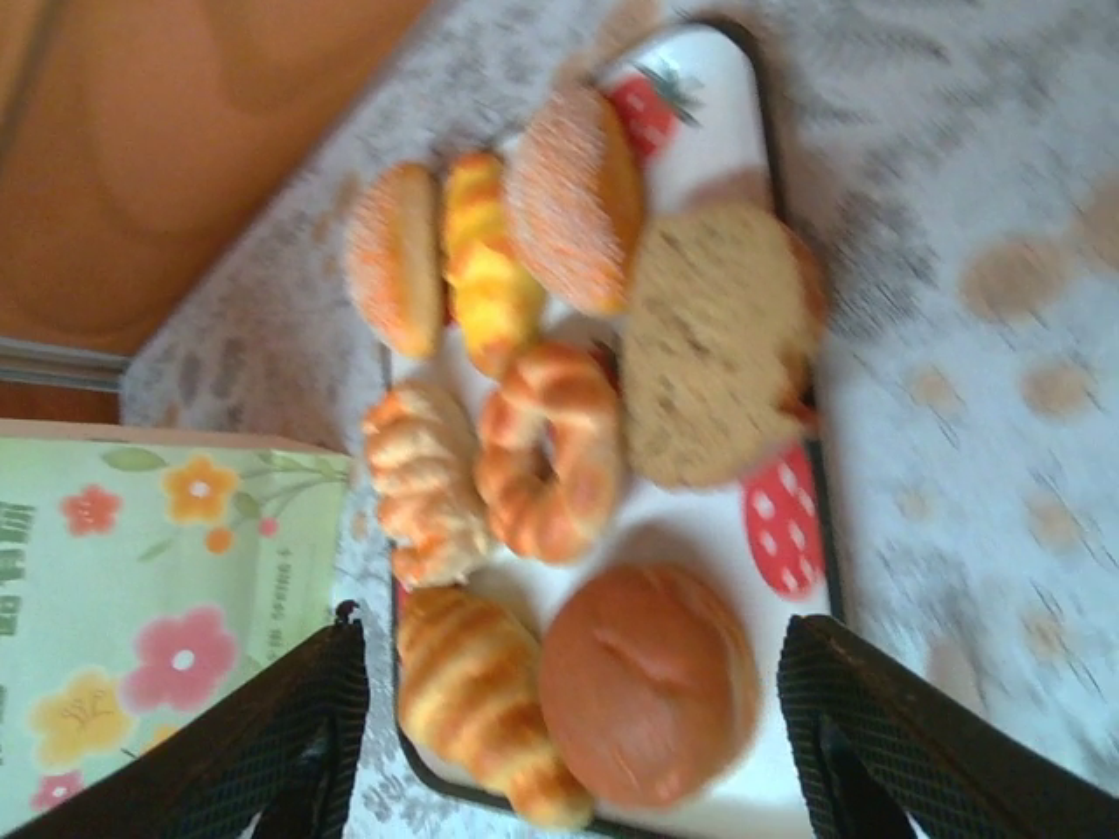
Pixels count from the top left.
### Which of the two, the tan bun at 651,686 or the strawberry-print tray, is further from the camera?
the strawberry-print tray

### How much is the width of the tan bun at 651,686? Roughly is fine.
9cm

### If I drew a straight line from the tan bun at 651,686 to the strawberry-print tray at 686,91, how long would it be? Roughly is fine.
26cm

